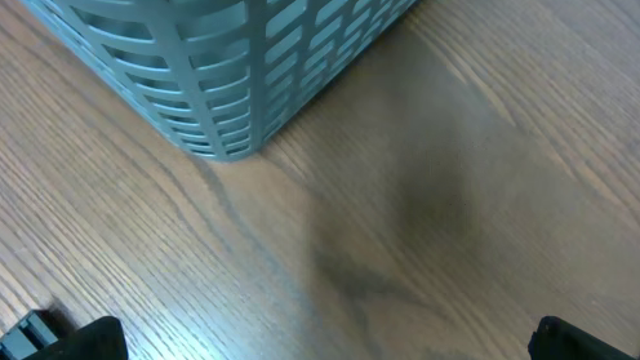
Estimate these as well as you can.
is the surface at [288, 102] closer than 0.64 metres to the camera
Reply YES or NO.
YES.
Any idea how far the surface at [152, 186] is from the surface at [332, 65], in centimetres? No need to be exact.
~17 centimetres.
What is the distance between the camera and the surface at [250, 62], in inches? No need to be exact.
~7 inches.
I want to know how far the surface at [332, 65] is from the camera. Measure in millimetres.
~299 millimetres.
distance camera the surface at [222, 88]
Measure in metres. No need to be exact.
~0.20 metres.
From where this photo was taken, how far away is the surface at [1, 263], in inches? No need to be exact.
~12 inches.
